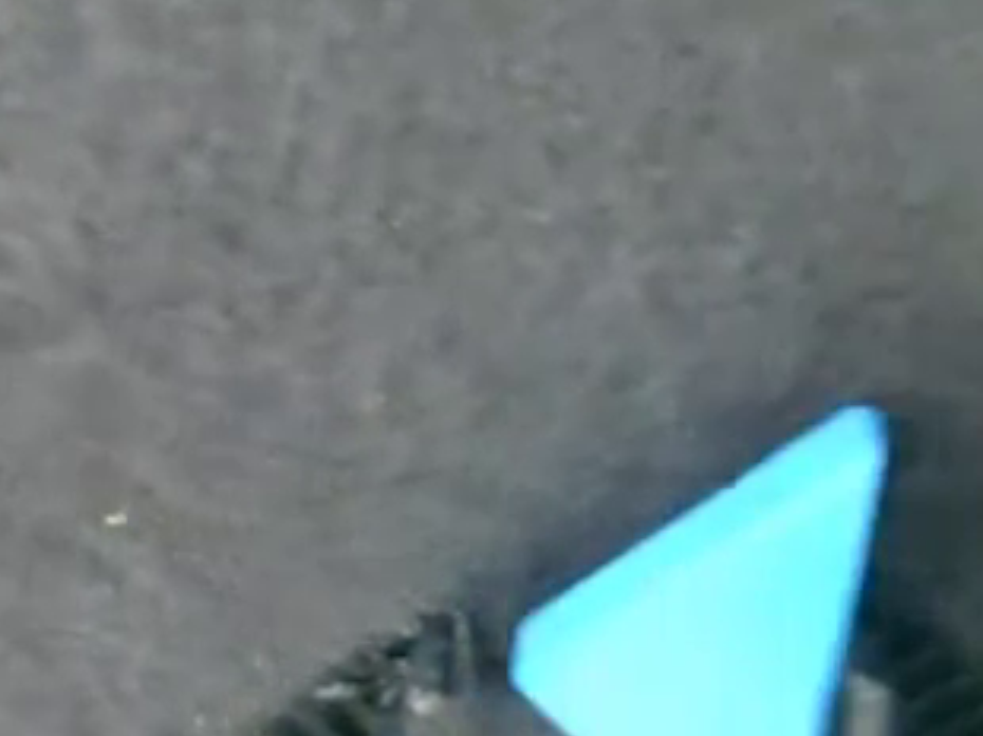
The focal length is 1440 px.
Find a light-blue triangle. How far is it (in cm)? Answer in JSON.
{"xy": [686, 664], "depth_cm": 10.7}
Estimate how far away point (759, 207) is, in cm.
9.2
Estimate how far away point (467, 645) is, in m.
0.115
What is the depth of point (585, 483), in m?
0.106
